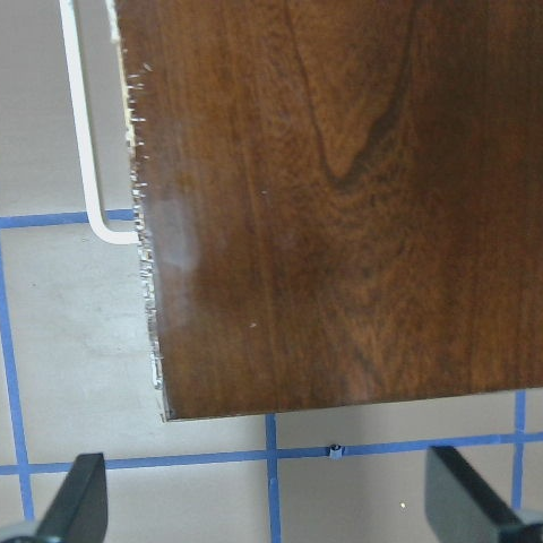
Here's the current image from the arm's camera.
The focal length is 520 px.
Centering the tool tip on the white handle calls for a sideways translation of 9.3 centimeters left.
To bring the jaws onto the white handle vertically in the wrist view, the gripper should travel 10.0 centimeters up.
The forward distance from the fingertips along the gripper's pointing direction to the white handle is 16.4 centimeters.
